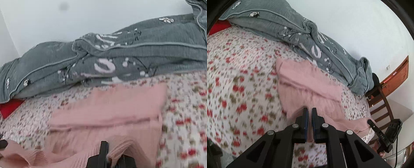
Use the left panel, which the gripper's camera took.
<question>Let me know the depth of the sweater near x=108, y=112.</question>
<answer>About 376 millimetres</answer>
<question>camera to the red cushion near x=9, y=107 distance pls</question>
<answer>About 874 millimetres</answer>
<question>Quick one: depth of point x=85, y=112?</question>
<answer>About 416 millimetres</answer>
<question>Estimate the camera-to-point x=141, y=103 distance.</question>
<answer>About 361 millimetres</answer>
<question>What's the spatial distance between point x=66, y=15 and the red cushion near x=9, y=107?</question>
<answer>About 817 millimetres</answer>
